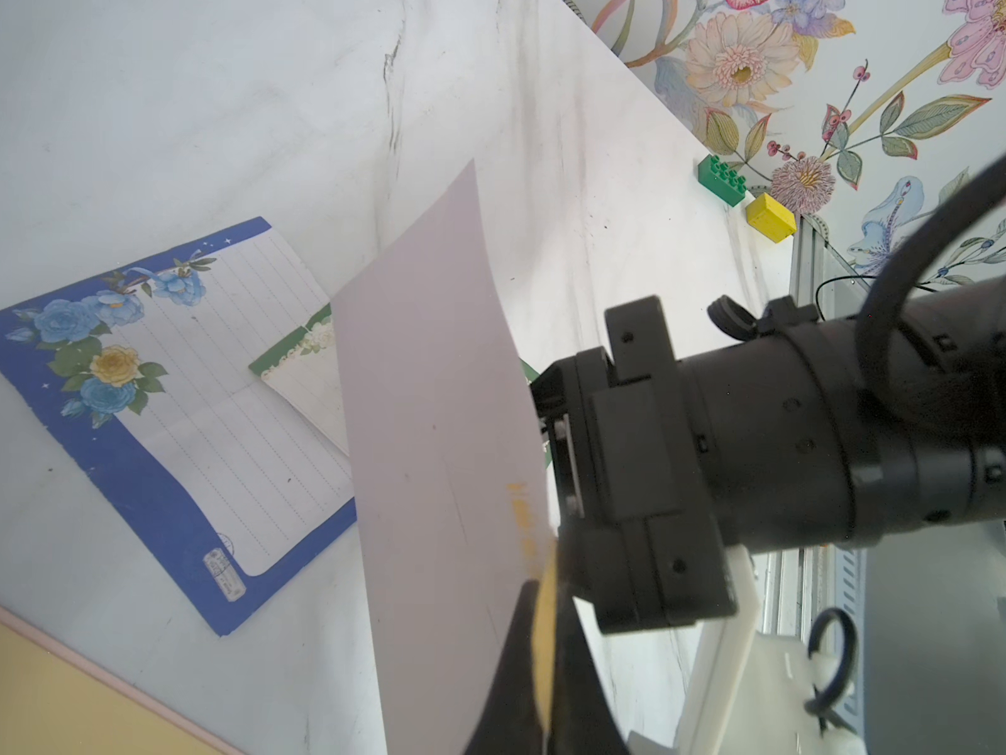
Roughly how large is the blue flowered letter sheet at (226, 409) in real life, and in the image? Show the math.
Real size ~ 16.8 cm
Opposite edges: (111, 270), (335, 540)
Apparent size = sqrt((335 - 111)**2 + (540 - 270)**2) = 351 px
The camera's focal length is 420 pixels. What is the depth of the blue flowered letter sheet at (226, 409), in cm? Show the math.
Distance = focal length * real size / apparent size = 420 * 16.8 / 351 = 20.1 cm
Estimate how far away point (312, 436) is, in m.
0.229
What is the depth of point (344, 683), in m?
0.202
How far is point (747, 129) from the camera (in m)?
0.608
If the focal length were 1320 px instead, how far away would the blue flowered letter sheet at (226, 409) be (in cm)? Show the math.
Distance = focal length * real size / apparent size = 1320 * 16.8 / 351 = 63.2 cm
